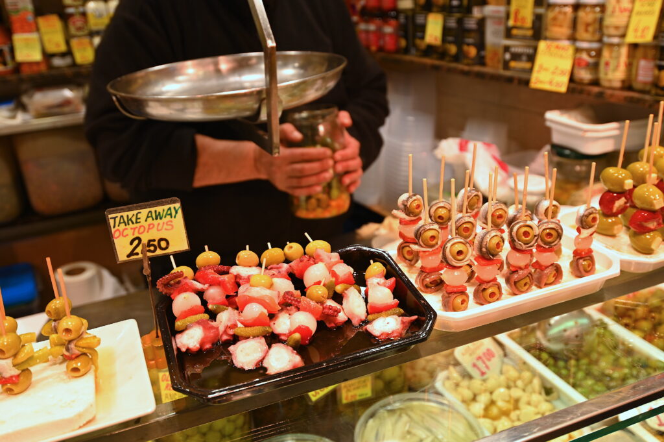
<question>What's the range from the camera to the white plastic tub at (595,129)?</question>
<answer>156.1 centimeters</answer>
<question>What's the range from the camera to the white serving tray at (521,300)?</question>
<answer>105.3 centimeters</answer>
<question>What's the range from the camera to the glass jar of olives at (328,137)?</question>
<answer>139.4 centimeters</answer>
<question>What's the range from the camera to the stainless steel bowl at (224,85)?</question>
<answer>129.2 centimeters</answer>
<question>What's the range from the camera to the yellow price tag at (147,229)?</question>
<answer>97.9 centimeters</answer>
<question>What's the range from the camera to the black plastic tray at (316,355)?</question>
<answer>97.6 centimeters</answer>
